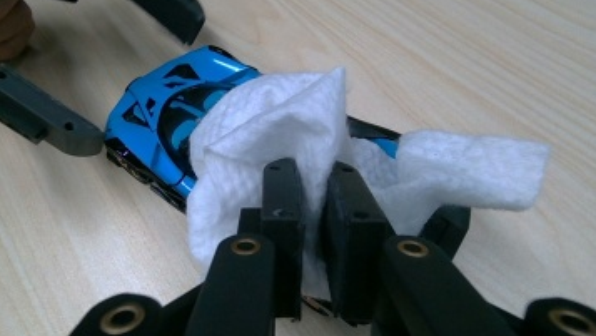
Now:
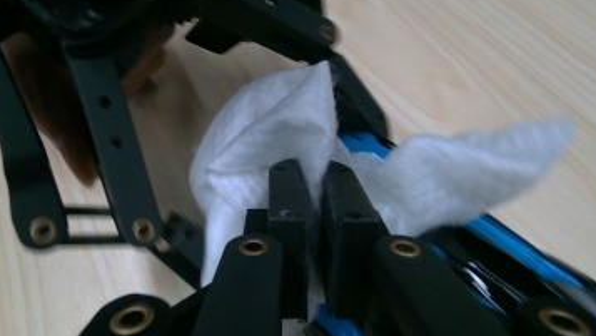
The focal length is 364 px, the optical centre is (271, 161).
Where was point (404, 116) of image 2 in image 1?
[231, 46]
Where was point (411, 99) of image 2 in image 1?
[237, 34]
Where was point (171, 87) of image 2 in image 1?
[41, 57]
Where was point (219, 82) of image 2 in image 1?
[82, 47]
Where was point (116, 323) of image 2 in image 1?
on the gripper
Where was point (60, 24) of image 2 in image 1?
out of view
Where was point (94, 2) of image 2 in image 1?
out of view
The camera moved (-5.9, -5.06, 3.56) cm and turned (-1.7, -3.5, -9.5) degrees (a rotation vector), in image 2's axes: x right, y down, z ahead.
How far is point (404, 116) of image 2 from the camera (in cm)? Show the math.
Match in image 1: (231, 46)
Lens distortion: small
Corrected for the turn = (231, 46) rotated by (1.7, 3.5, 9.5) degrees = (274, 31)
Parallax in x = 274 - 404 = -130 px
Pixels from centre = 274 - 271 = 3 px
Depth = (focal length · move right - pixels from centre · move ahead) / parallax = (364 · (-5.9) - 3 · 3.56) / (-130) = (-2147.6 - 10.68) / (-130) = -2158.28 / (-130) = 16.6 cm
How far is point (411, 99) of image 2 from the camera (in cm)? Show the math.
Match in image 1: (237, 34)
Lens distortion: small
Corrected for the turn = (237, 34) rotated by (1.7, 3.5, 9.5) degrees = (281, 20)
Parallax in x = 281 - 411 = -130 px
Pixels from centre = 281 - 271 = 10 px
Depth = (focal length · move right - pixels from centre · move ahead) / parallax = (364 · (-5.9) - 10 · 3.56) / (-130) = (-2147.6 - 35.6) / (-130) = -2183.2 / (-130) = 16.8 cm
